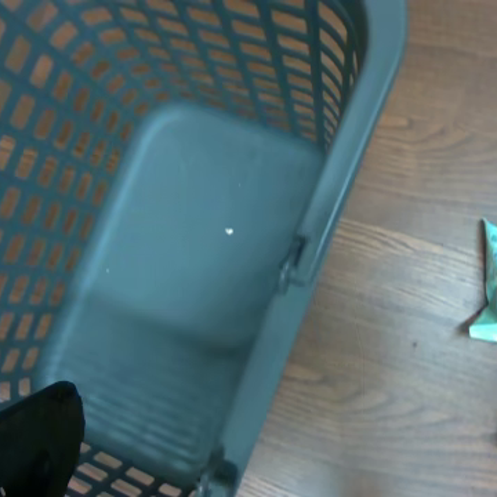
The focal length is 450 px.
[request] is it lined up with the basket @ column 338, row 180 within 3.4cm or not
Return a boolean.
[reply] true
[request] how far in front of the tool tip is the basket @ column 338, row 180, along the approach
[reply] Around 12.0cm to go.
